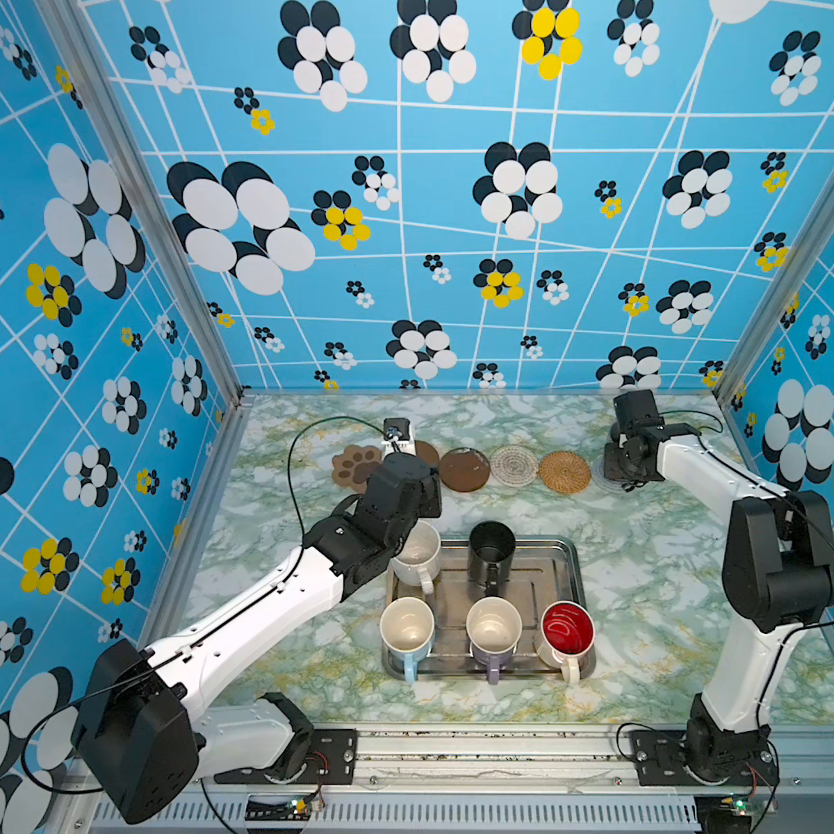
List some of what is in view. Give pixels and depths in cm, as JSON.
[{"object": "white ceramic mug", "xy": [422, 553], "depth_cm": 95.0}, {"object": "multicolour woven round coaster", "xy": [512, 466], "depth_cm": 108.5}, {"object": "dark brown round wooden coaster", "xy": [426, 453], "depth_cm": 111.2}, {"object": "black metal mug", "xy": [492, 544], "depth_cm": 91.8}, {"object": "rusty brown round coaster", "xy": [464, 468], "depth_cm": 108.9}, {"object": "white mug blue handle", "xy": [407, 625], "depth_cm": 86.1}]
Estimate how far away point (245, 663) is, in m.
0.472
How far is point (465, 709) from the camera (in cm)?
79.8
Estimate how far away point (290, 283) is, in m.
1.048
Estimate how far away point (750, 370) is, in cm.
116.2
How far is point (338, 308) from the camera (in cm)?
109.5
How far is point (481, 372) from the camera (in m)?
1.235
